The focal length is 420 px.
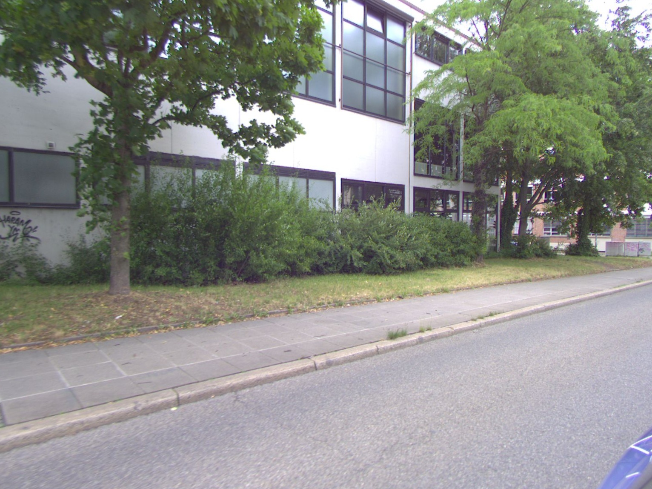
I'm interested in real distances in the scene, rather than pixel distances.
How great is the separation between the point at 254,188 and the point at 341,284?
130 inches

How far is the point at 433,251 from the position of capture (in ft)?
50.1

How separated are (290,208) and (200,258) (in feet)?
11.4

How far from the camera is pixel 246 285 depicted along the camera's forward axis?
8.79 metres

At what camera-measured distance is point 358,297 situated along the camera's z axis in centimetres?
866

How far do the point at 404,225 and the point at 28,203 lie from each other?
414 inches

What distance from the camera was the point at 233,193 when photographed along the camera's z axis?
9.38m

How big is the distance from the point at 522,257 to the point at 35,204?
2165 cm

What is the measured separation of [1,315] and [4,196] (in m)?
5.40

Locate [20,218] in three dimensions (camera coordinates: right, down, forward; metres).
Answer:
(-7.13, -0.57, 9.50)

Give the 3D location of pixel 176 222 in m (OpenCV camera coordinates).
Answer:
(-3.52, -0.49, 9.77)

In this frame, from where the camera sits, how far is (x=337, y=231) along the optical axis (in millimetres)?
15660

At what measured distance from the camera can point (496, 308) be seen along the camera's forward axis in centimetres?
865

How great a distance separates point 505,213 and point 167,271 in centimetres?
2776

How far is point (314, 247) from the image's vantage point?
1211 cm

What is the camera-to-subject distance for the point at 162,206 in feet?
30.1

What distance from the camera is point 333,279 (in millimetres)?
10645

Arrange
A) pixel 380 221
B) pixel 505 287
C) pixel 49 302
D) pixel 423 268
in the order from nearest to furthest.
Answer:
pixel 49 302
pixel 505 287
pixel 380 221
pixel 423 268

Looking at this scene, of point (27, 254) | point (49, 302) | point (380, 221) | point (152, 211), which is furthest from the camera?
point (380, 221)

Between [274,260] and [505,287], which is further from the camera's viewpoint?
[505,287]

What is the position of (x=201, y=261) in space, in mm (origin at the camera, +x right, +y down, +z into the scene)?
(-2798, 363, 9325)

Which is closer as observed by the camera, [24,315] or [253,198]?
[24,315]

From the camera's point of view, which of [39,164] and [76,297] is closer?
[76,297]
